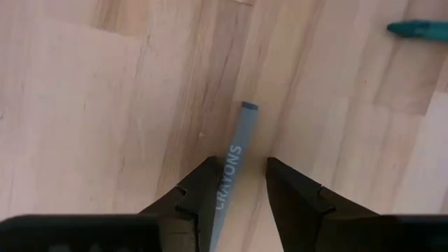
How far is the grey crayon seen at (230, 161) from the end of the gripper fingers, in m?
Distance is 0.011 m.
